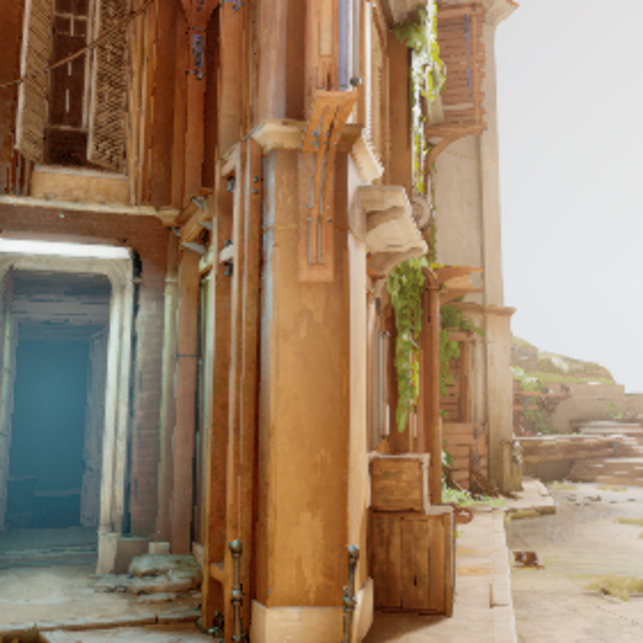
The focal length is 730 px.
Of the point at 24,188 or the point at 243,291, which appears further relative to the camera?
the point at 24,188

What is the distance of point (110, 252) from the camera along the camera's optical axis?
9.15 metres

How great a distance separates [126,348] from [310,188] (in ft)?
13.2

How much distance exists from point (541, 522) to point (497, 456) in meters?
3.69

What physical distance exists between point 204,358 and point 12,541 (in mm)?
3814

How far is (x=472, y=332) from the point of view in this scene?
58.1 ft

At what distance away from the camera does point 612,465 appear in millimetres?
22484

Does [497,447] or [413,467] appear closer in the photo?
[413,467]

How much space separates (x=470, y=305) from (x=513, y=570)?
8.83 meters

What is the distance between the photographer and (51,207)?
9091mm

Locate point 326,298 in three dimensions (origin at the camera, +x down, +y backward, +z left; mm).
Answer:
(-212, -6481, -45)

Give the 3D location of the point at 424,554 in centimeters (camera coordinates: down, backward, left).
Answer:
(233, -744, -104)

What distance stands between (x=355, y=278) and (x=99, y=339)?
661 cm

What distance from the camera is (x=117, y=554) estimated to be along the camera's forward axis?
8.98m

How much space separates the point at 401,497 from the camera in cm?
763

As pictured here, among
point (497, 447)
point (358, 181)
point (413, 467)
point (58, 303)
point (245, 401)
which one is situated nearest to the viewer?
point (245, 401)

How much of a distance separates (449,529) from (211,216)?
3998 mm

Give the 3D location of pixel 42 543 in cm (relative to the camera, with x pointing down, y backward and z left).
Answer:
(294, -991, 371)

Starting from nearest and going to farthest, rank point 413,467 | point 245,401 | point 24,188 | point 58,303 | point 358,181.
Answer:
point 245,401
point 358,181
point 413,467
point 24,188
point 58,303

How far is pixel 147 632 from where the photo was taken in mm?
6795

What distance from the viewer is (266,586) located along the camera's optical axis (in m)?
6.20

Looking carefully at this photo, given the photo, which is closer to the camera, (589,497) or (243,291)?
(243,291)

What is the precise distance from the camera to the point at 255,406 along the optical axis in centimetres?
649
